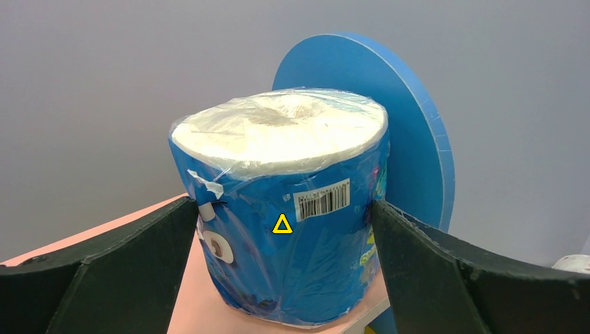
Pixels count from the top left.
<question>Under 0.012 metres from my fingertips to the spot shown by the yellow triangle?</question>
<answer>Nope</answer>
